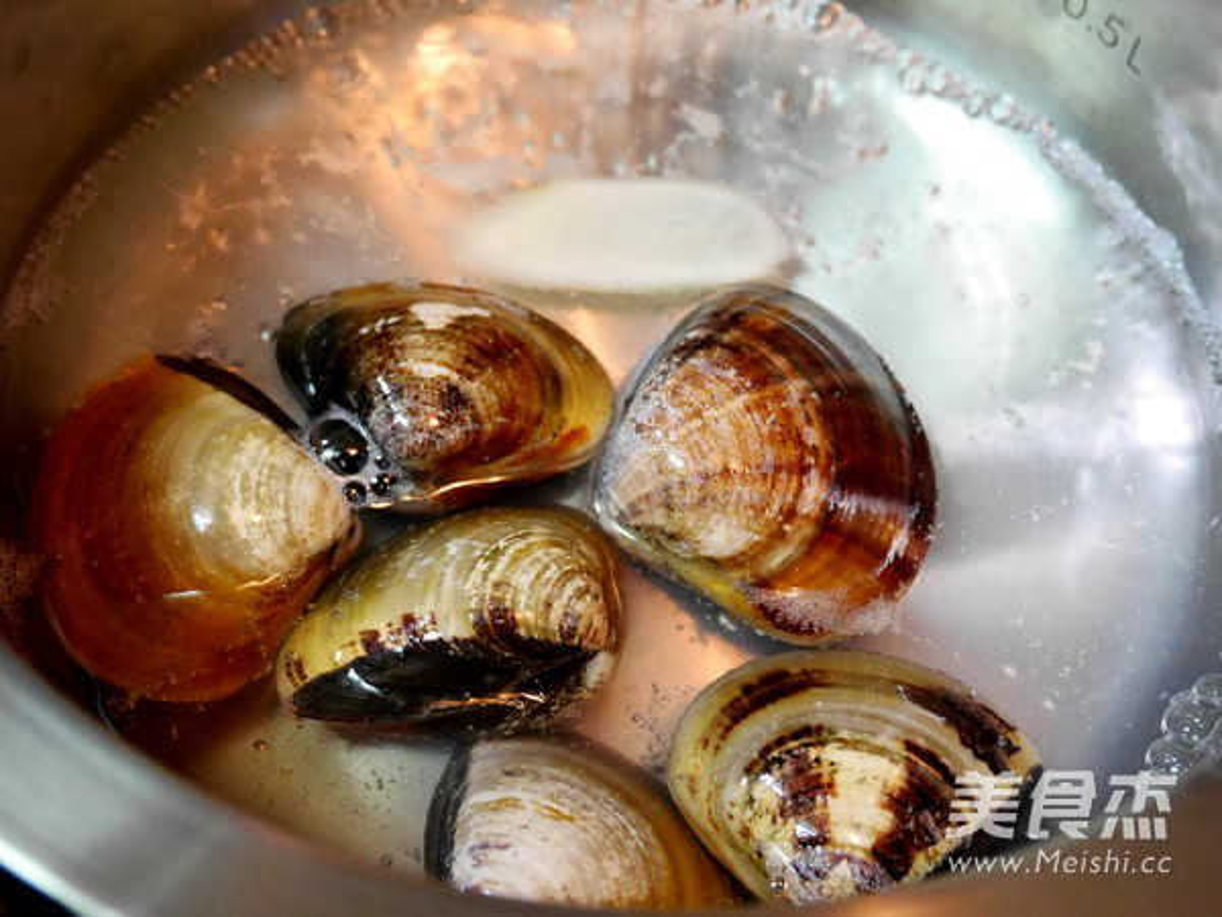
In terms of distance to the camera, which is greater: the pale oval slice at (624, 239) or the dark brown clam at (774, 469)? the pale oval slice
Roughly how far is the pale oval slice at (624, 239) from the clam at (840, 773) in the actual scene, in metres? ~0.105 m
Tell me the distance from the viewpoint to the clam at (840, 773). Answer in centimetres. ~24.1 cm
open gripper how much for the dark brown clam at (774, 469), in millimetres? ~55 mm
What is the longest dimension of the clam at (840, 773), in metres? ~0.052 m
